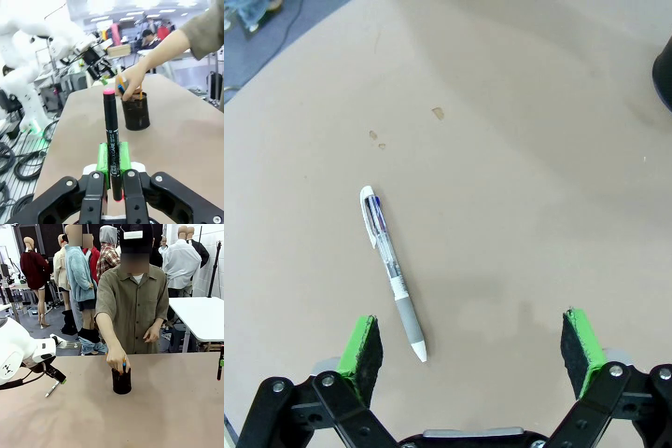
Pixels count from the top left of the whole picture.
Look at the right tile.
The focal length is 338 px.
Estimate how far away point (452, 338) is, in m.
0.24
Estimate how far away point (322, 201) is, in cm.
26.9
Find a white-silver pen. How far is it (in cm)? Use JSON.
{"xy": [392, 271], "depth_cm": 24.6}
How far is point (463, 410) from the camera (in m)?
0.23
